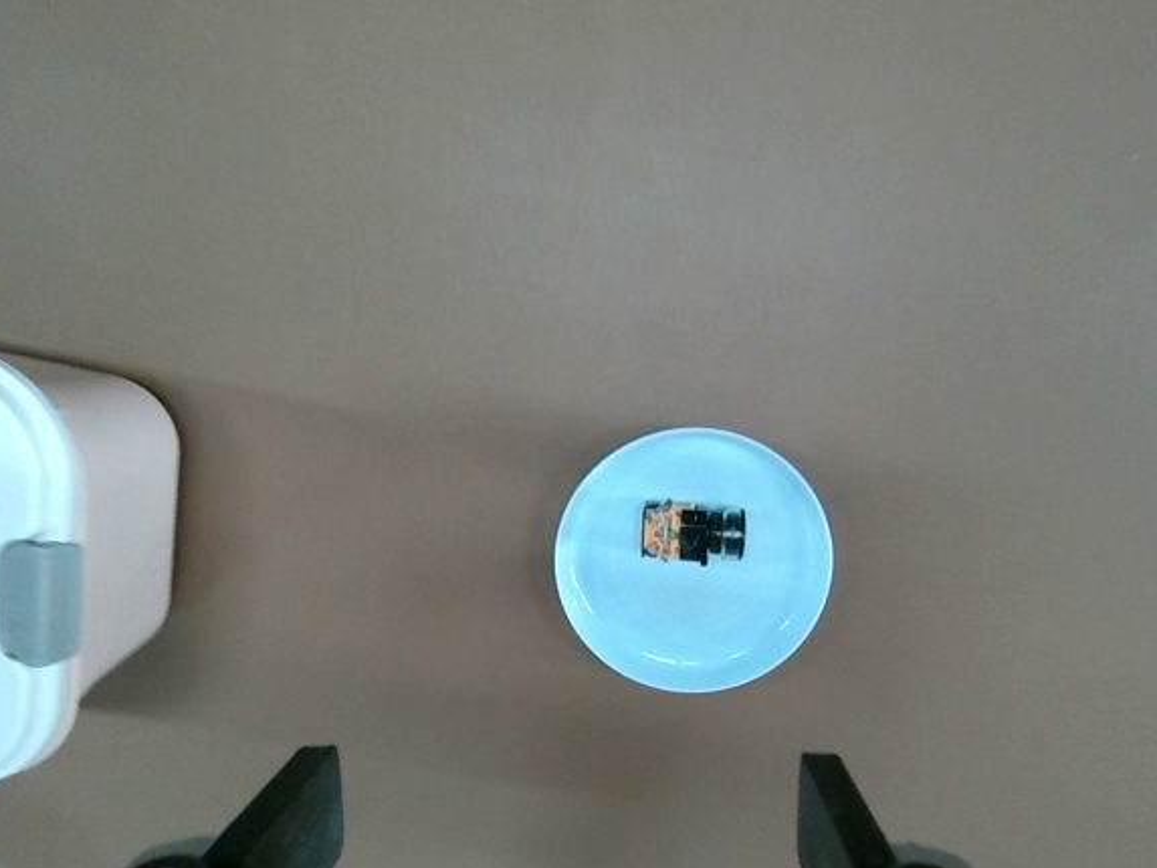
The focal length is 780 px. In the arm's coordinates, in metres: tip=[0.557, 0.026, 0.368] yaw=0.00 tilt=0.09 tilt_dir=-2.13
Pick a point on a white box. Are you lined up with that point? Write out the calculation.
White box: pixel (79, 449)
Where the gripper would land: (632, 475)
Offset right in the image ≈ -0.281 m
Offset up in the image ≈ 0.036 m
Image right, in the arm's axes = (cos(yaw), sin(yaw)) = (cos(0.00), sin(0.00)) = (1.000, 0.000)
Image up, in the arm's axes = (-sin(yaw), cos(yaw)) = (0.000, 1.000)
Move = offset right · image right + offset up · image up = -0.281 · (1.000, 0.000) + 0.036 · (0.000, 1.000) = (-0.281, 0.036) m
Target = tip + move = (0.557, 0.026) + (-0.281, 0.036) = (0.276, 0.062) m
Length of the move = √((-0.281)² + 0.036²) = 0.283 m
Lined up (within 0.02 m)? 0.283 ≥ 0.02, so no
